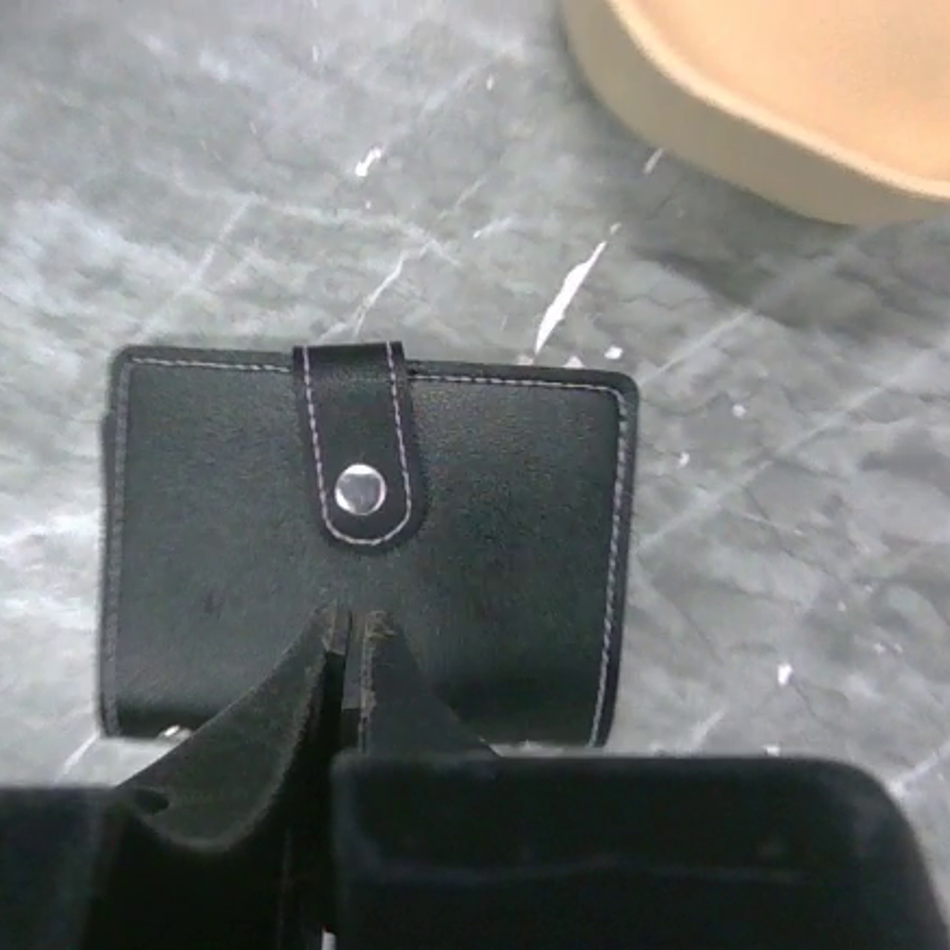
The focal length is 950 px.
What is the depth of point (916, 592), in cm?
20.2
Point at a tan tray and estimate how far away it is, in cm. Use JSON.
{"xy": [879, 109], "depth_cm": 18.4}
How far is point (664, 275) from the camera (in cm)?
19.3
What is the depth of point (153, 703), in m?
0.207
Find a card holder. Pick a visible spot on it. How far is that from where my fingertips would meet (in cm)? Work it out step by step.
Where the fingertips would meet: at (356, 636), depth ≈ 14.9 cm
Card holder: at (346, 477), depth ≈ 19.8 cm
Forward = object depth - fingertip depth = 19.8 - 14.9 = 4.9 cm
Right of the fingertips ≈ -0.4 cm
Down from the fingertips ≈ -2.7 cm
Distance = √(forward² + right² + down²) = √(4.9² + (-0.4)² + (-2.7)²) = 5.6 cm
